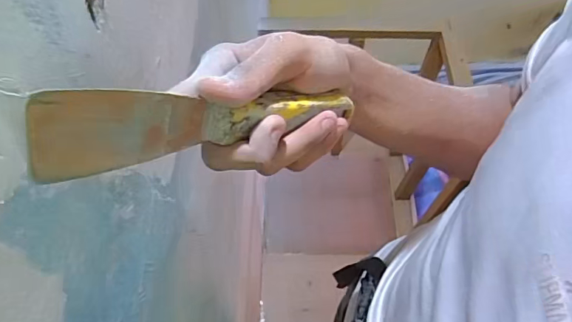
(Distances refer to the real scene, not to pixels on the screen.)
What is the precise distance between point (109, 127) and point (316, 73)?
119mm

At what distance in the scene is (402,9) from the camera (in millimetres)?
1457

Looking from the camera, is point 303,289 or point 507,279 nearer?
point 507,279

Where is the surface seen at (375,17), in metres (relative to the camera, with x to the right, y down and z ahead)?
(0.300, -0.485, 1.466)

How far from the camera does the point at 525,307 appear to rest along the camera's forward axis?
0.219m

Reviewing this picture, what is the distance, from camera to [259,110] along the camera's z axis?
240 mm

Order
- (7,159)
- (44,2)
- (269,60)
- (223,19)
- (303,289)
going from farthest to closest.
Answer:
(303,289), (223,19), (269,60), (44,2), (7,159)

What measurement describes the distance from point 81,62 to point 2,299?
4.93 inches

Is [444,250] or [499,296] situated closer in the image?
[499,296]

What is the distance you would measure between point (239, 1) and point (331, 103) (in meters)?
1.085

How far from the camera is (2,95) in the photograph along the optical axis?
17.1 centimetres

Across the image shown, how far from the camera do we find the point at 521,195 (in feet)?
0.787

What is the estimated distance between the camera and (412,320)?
1.135 feet

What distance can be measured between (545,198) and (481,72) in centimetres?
263.6

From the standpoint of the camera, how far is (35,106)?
6.79 inches

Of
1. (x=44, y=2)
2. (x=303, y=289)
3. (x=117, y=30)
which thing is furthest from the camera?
(x=303, y=289)

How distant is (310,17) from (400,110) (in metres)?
1.169

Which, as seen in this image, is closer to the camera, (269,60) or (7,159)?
(7,159)

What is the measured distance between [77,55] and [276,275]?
188.7cm

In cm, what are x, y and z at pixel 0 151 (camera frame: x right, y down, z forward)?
(-11.2, -0.4, 17.1)

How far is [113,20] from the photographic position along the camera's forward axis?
10.99 inches

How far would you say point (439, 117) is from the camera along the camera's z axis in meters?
0.355

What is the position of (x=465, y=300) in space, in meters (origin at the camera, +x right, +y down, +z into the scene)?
(0.112, 0.087, 0.270)
